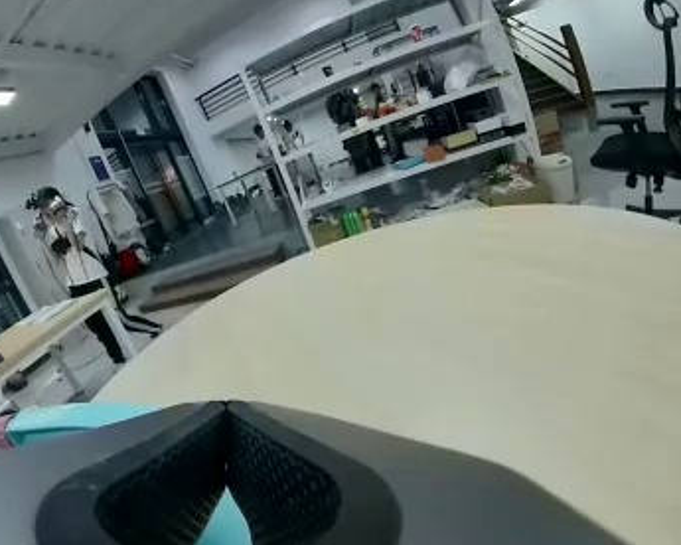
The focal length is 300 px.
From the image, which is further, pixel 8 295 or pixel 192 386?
pixel 8 295

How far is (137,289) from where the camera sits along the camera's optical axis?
132.23 inches

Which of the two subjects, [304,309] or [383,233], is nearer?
[304,309]

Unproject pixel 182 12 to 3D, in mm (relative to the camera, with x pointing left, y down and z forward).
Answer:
(1316, -2586, 2020)

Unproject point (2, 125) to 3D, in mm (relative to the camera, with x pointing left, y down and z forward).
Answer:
(3606, -1697, 1647)

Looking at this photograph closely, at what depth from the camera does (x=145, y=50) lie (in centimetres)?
214.4

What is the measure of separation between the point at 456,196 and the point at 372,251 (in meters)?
2.128

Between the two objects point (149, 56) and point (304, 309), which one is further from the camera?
point (149, 56)

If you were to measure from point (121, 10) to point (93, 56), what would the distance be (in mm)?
666

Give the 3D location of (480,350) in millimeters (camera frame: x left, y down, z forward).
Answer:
(-164, 88, 355)

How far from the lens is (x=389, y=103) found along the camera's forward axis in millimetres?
2197

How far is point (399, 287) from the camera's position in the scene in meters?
0.538

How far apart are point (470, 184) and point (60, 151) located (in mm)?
5214

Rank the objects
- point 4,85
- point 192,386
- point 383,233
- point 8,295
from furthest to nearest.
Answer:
point 8,295, point 4,85, point 383,233, point 192,386

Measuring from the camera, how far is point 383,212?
2.842 metres

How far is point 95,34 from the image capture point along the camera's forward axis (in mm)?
1586

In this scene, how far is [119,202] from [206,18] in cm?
296.3

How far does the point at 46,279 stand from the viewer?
7.195ft

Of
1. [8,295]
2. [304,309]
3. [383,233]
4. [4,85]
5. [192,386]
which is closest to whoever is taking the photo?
[192,386]

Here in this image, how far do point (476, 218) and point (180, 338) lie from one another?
2.273 ft

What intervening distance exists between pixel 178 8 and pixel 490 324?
3.504 m

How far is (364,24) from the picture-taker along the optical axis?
2168 millimetres

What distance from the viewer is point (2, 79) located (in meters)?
1.150
